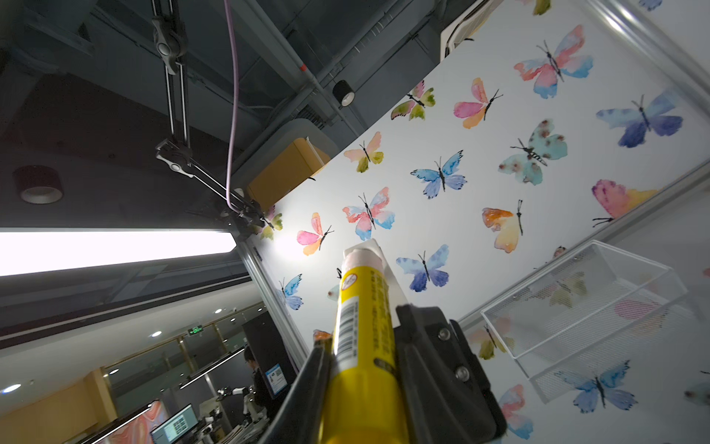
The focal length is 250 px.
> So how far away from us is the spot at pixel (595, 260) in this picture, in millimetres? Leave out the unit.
522
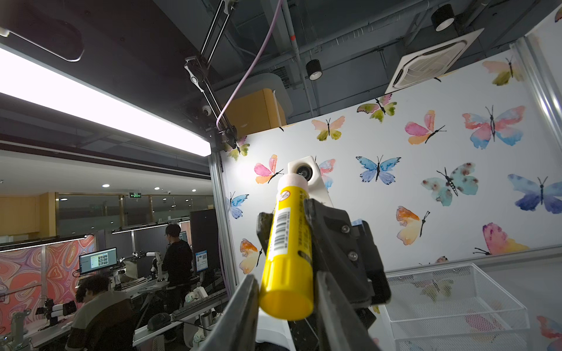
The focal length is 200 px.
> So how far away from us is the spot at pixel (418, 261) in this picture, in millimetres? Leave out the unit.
605
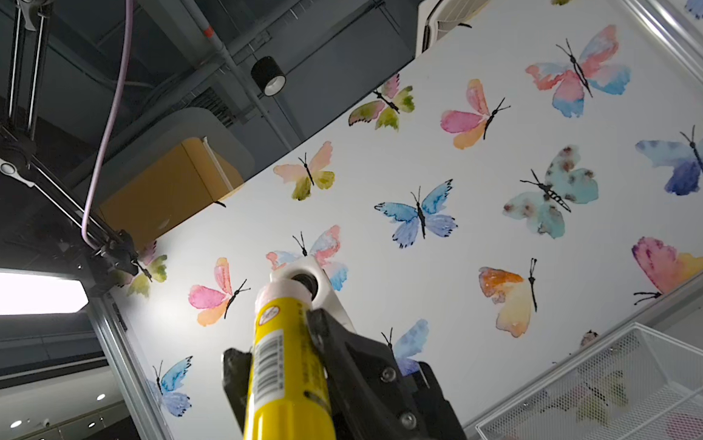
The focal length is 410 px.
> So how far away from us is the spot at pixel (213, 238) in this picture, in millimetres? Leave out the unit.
741
